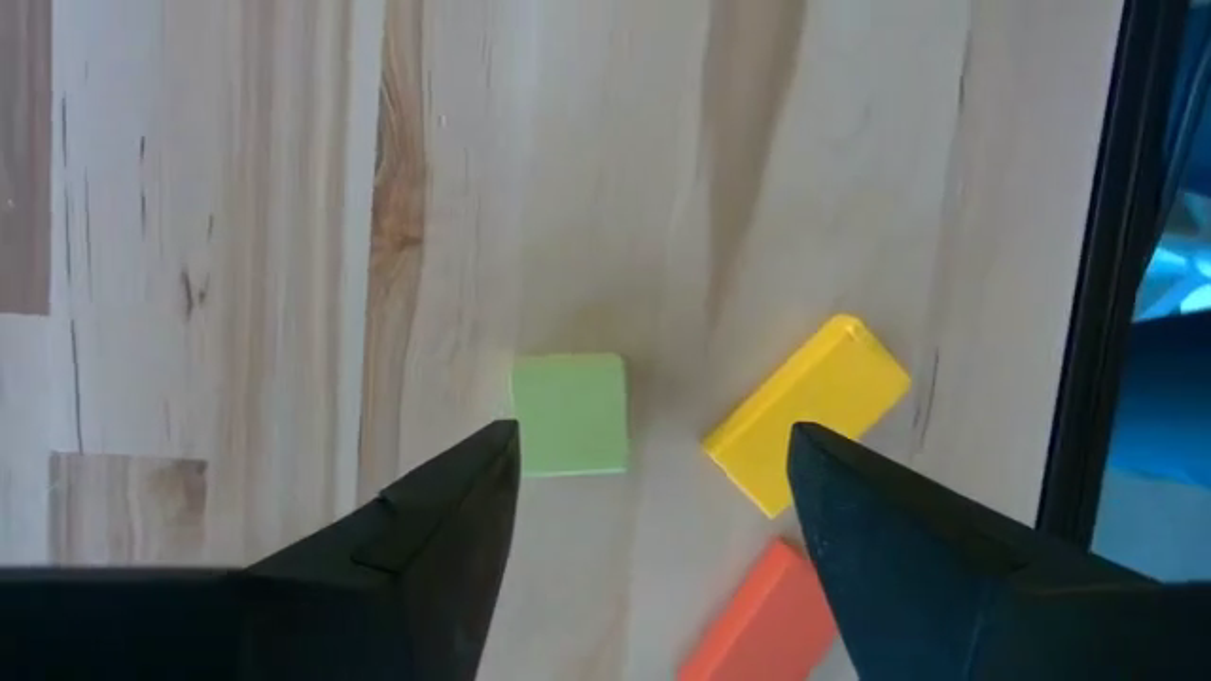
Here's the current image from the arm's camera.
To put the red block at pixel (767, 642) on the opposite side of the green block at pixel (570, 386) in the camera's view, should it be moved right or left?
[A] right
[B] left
B
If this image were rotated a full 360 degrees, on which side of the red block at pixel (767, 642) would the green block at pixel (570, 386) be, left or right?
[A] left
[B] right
A
